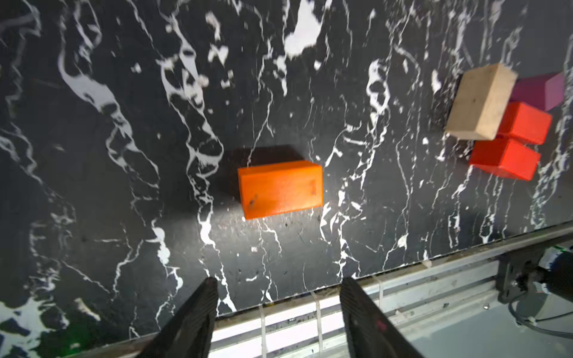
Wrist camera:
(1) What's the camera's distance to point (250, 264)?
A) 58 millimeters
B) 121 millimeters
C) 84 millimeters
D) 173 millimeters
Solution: D)
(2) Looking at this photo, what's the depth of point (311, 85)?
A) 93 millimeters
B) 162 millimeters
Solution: B)
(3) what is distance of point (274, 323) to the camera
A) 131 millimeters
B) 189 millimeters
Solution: B)
